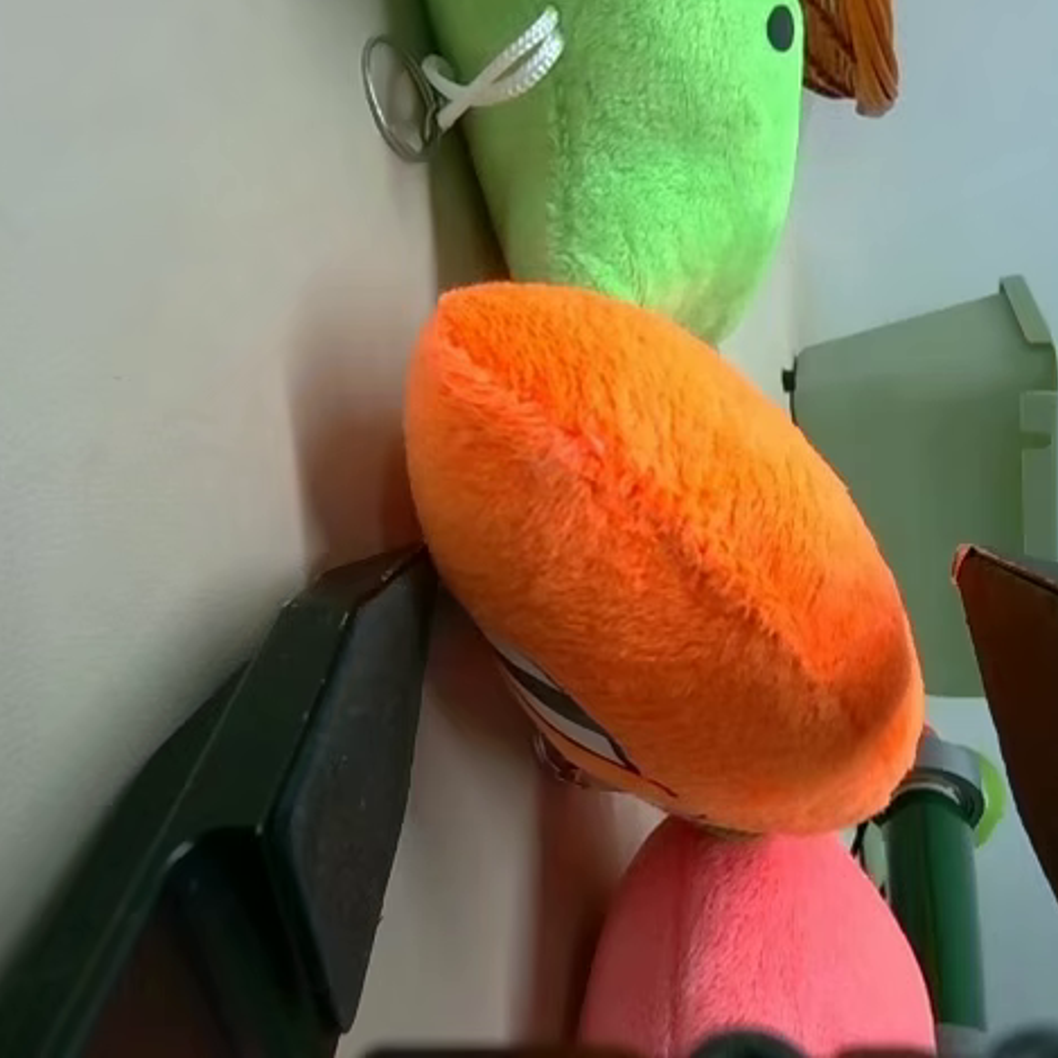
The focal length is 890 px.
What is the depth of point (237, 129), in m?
0.089
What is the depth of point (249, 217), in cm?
8.8
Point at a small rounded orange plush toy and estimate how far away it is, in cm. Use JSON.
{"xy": [675, 583], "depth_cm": 8.3}
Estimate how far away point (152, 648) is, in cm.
7.2
